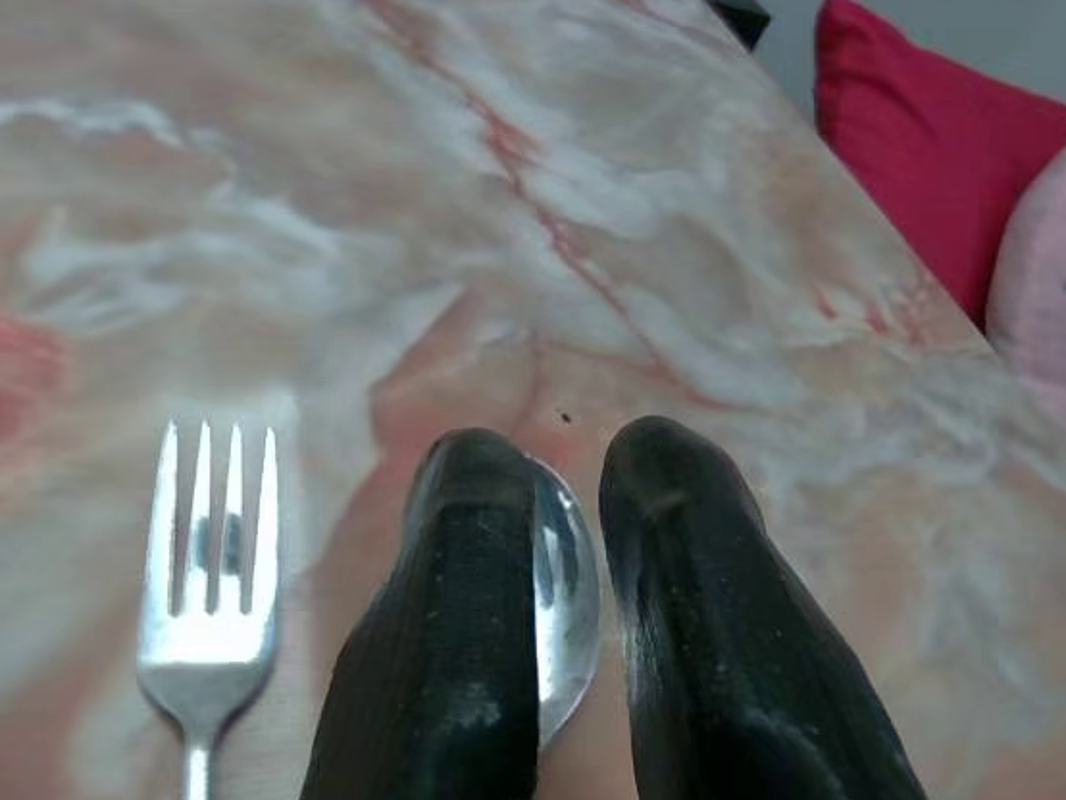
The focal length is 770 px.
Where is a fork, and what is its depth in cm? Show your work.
Pixel: (206, 579)
Endpoints: (140, 650), (272, 661)
Apparent size = √((272 - 140)² + (661 - 650)²) = 132 px
Physical size ≈ 2.3 cm
Distance from the camera = focal length · physical size / apparent size = 770 · 2.3 / 132 = 13.4 cm
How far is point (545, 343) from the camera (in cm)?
22.5
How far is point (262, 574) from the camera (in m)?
0.15
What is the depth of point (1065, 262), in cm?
69.6
